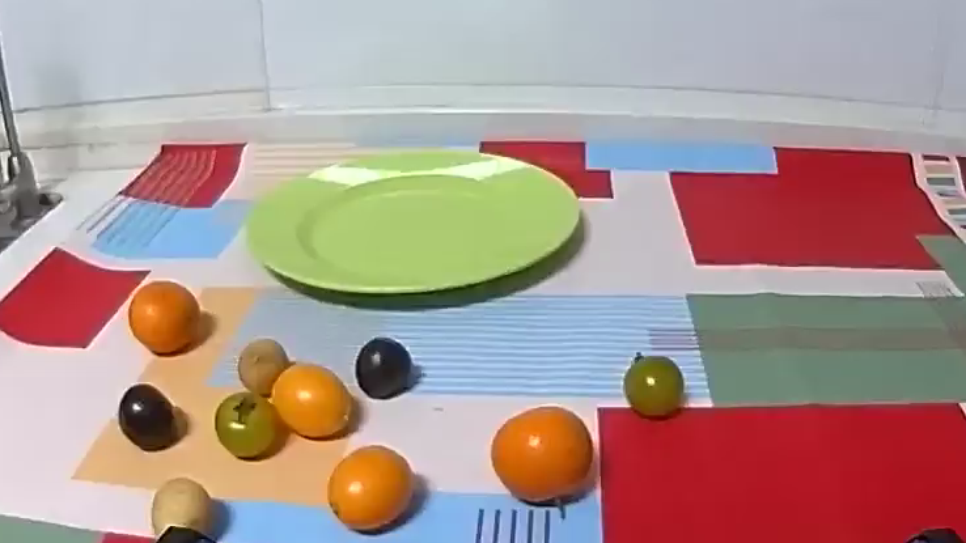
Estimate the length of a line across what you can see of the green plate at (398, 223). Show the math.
Physical size ≈ 21.7 cm
Edge pixels: (246, 234), (578, 209)
Size in pixels = √((578 − 246)² + (234 − 209)²) = 333 px
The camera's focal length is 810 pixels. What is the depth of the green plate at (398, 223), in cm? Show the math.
Distance from the camera = focal length × physical size ÷ size in pixels = 810 × 21.7 ÷ 333 = 52.8 cm
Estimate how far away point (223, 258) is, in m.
0.50
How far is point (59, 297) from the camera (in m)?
0.44
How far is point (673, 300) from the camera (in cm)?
46.1
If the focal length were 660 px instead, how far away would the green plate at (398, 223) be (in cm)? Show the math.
Distance from the camera = focal length × physical size ÷ size in pixels = 660 × 21.7 ÷ 333 = 43.0 cm
